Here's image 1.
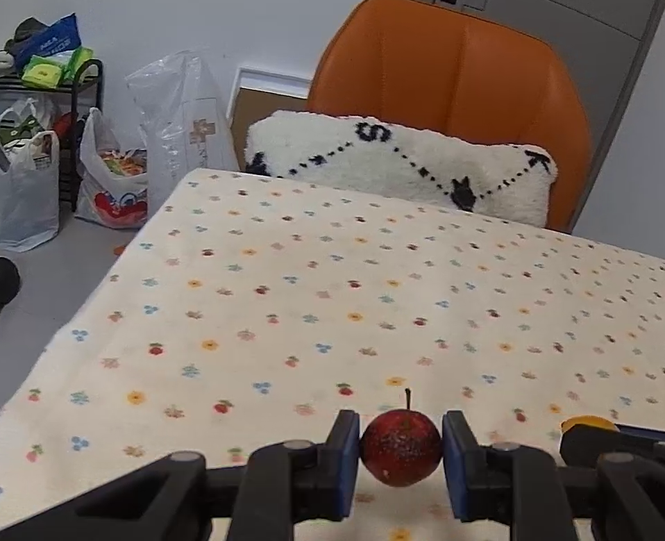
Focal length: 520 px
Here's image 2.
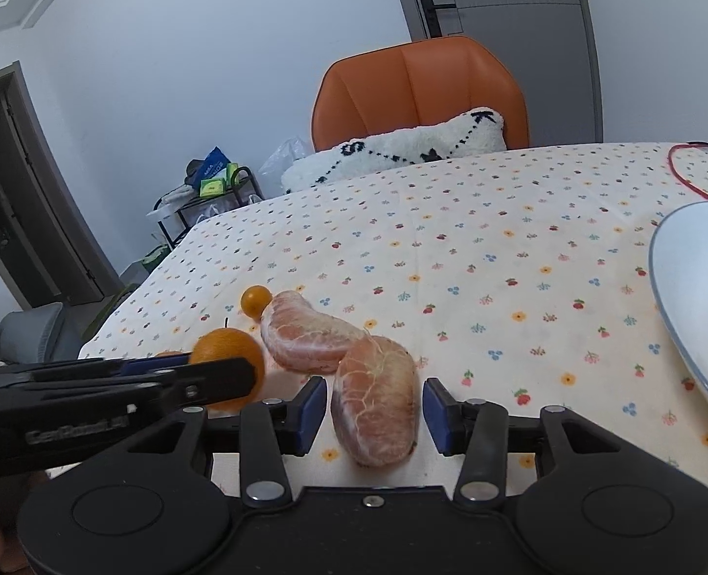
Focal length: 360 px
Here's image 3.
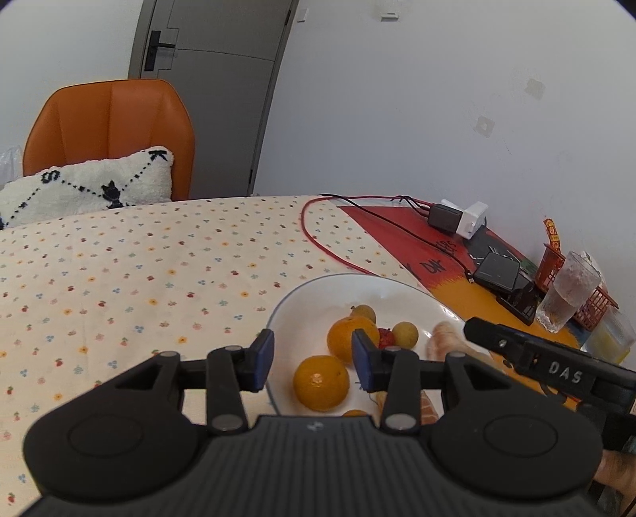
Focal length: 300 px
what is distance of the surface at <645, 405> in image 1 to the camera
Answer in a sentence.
Along the camera's viewing axis, the surface at <645, 405> in image 1 is 25.3 cm out.
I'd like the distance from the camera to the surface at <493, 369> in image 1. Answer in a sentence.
The photo places the surface at <493, 369> in image 1 at a depth of 25.9 cm.
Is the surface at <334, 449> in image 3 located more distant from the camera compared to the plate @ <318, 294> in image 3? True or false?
false
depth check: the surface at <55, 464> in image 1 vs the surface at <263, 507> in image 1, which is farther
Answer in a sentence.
For the surface at <55, 464> in image 1 versus the surface at <263, 507> in image 1, the deeper object is the surface at <55, 464> in image 1.
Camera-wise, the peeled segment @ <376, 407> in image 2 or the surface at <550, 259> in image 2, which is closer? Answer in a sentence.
From the camera's viewpoint, the closer of the peeled segment @ <376, 407> in image 2 and the surface at <550, 259> in image 2 is the peeled segment @ <376, 407> in image 2.
